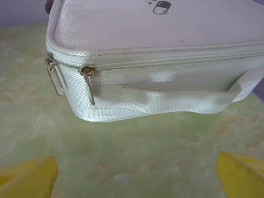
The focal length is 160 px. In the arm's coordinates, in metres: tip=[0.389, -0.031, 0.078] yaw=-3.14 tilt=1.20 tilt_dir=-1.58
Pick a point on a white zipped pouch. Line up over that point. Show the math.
White zipped pouch: at (157, 61)
Spot straight below the gripper: (134, 192)
Offset right in the picture ≈ 0.017 m
Offset up in the picture ≈ 0.074 m
Picture right, in the arm's axes = (cos(yaw), sin(yaw)) = (cos(-3.14), sin(-3.14)) = (-1.000, -0.002)
Picture up, in the arm's axes = (-sin(yaw), cos(yaw)) = (0.002, -1.000)
Move = offset right × picture right + offset up × picture up = 0.017 × (-1.000, -0.002) + 0.074 × (0.002, -1.000) = (-0.017, -0.074) m
Target = tip + move = (0.389, -0.031) + (-0.017, -0.074) = (0.372, -0.105) m
Distance to move = √((-0.017)² + (-0.074)²) = 0.076 m
Lined up before moving (within 0.02 m)? 0.076 ≥ 0.02, so no
